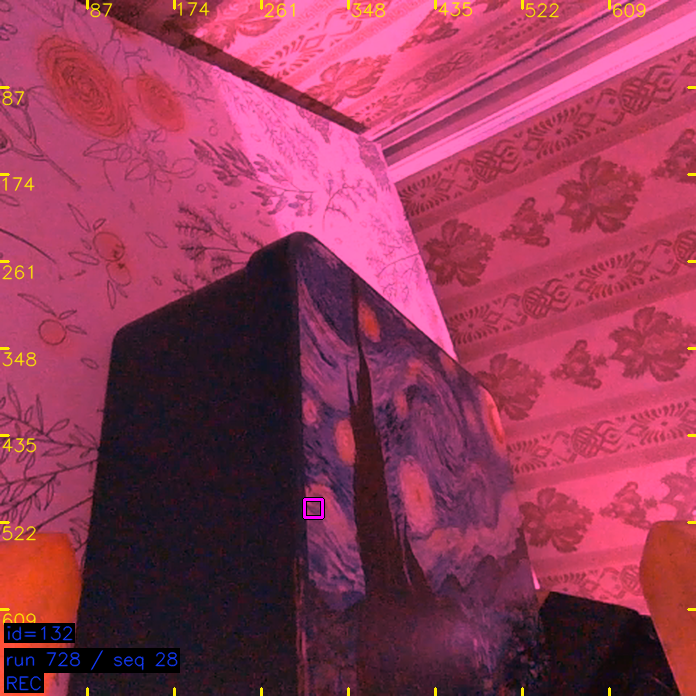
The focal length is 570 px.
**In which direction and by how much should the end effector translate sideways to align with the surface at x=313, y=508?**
0.9 cm to the left

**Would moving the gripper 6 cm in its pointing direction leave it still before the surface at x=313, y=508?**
No

